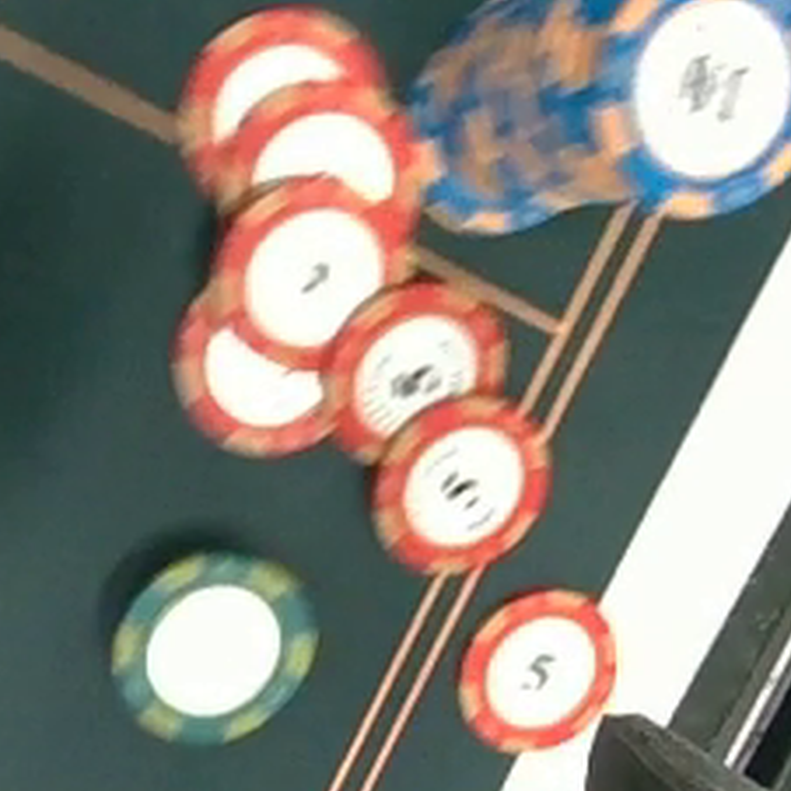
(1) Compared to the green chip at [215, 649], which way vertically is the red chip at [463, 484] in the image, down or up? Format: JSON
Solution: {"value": "up"}
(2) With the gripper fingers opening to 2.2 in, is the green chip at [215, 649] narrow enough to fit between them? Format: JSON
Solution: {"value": true}
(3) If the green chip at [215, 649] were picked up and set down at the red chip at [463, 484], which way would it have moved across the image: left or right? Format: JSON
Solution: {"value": "right"}
